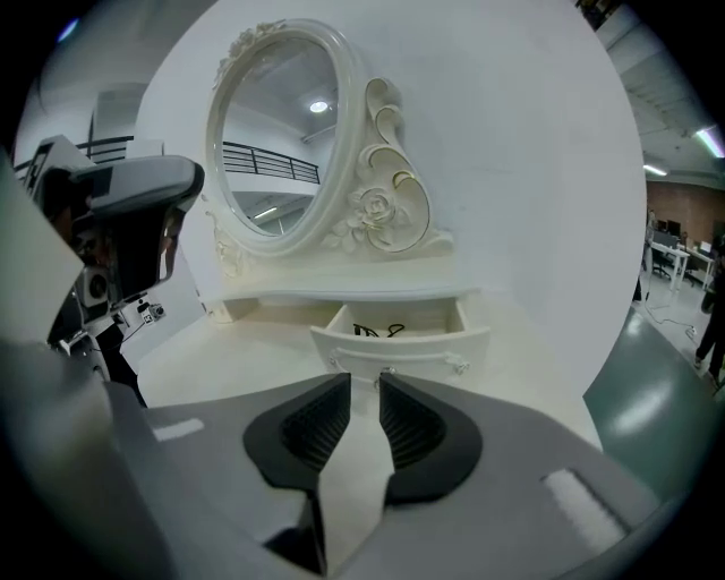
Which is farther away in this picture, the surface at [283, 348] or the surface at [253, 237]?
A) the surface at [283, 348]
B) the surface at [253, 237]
B) the surface at [253, 237]
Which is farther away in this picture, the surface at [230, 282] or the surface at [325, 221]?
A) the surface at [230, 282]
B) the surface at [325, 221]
A) the surface at [230, 282]
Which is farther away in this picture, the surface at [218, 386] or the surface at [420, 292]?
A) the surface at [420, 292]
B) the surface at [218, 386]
B) the surface at [218, 386]
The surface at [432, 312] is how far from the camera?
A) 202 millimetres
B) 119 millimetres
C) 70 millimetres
A) 202 millimetres
